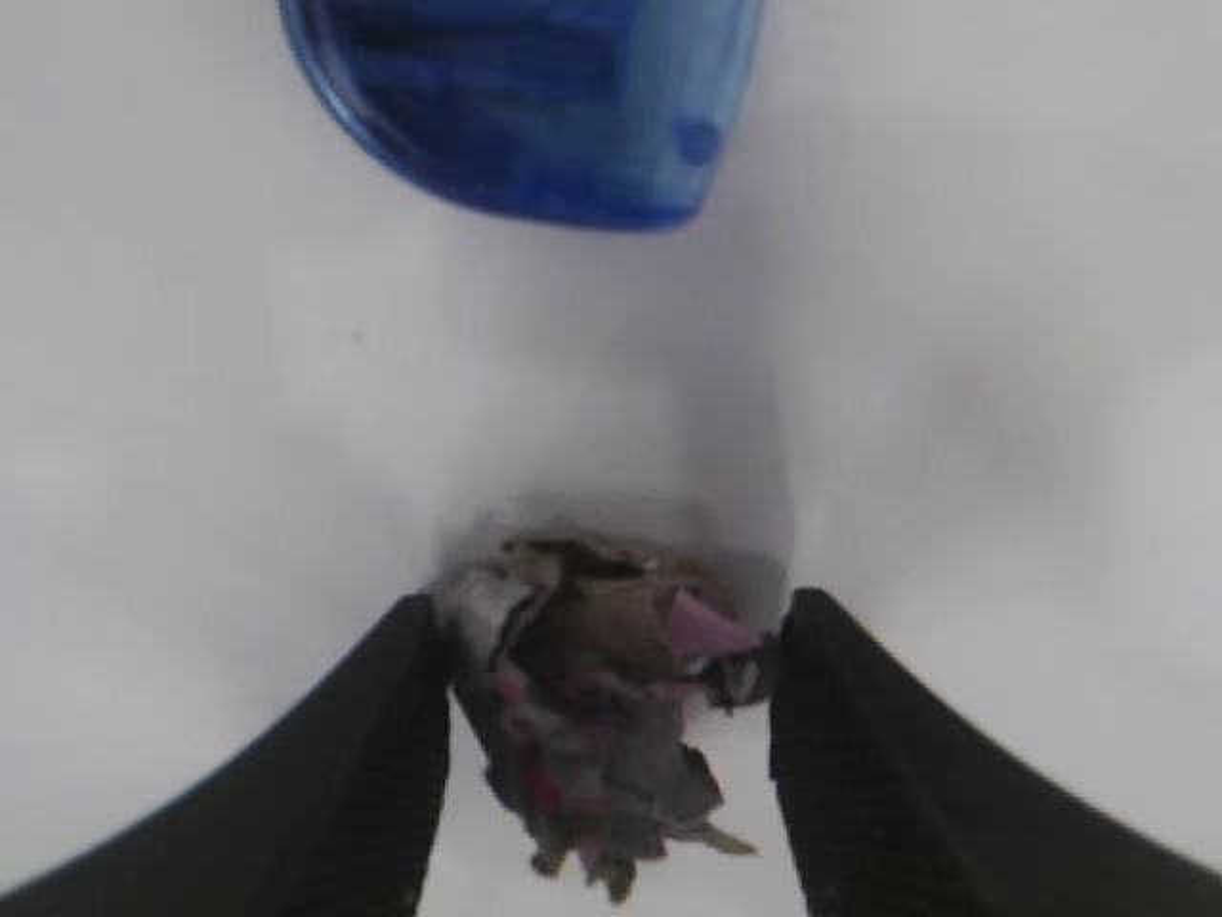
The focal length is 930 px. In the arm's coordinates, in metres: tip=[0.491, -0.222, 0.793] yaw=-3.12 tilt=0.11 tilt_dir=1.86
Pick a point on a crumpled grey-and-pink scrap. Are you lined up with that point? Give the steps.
Crumpled grey-and-pink scrap: at (610, 738)
Where the gripper would land: (606, 618)
Gap right in the picture ≈ -0.001 m
Gap up in the picture ≈ 0.002 m
Picture right, in the arm's axes = (cos(yaw), sin(yaw)) = (cos(-3.12), sin(-3.12)) = (-1.000, -0.022)
Picture up, in the arm's axes = (-sin(yaw), cos(yaw)) = (0.022, -1.000)
Move = gap right · picture right + gap up · picture up = -0.001 · (-1.000, -0.022) + 0.002 · (0.022, -1.000) = (0.001, -0.002) m
Goal = tip + move = (0.491, -0.222) + (0.001, -0.002) = (0.492, -0.224) m
Length of the move = √(0.001² + (-0.002)²) = 0.002 m
Lined up (within 0.02 m)? 0.002 < 0.02, so yes
